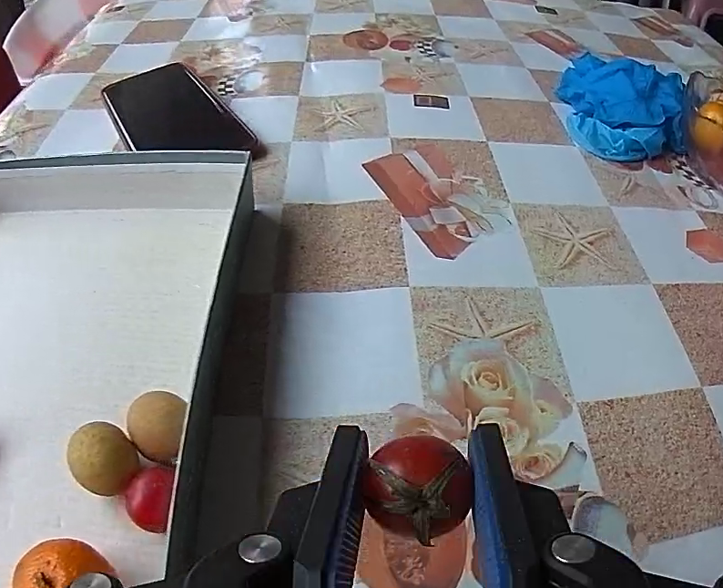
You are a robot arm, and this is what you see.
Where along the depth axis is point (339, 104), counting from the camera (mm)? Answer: 381 mm.
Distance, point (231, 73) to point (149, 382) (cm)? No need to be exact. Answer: 30 cm.
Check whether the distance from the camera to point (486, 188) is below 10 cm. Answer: No.
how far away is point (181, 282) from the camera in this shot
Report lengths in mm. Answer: 255 mm.
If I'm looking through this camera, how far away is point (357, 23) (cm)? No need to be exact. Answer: 50 cm.
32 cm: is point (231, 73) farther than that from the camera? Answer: Yes.
